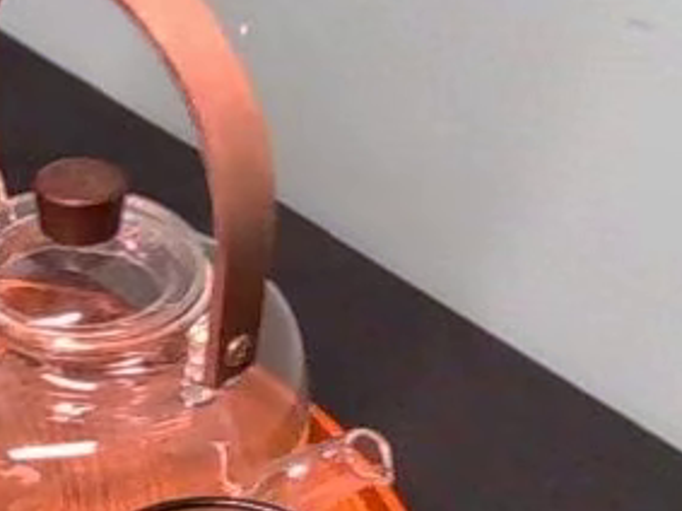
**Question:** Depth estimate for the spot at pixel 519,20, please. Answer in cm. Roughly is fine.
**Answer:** 40

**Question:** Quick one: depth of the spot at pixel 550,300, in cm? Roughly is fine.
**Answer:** 43

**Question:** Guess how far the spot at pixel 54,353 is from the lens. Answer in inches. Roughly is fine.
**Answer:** 10

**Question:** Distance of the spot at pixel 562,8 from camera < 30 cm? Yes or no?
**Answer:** No.

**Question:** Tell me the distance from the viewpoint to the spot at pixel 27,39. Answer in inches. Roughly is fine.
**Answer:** 27

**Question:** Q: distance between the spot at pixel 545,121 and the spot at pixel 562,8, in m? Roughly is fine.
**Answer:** 0.04

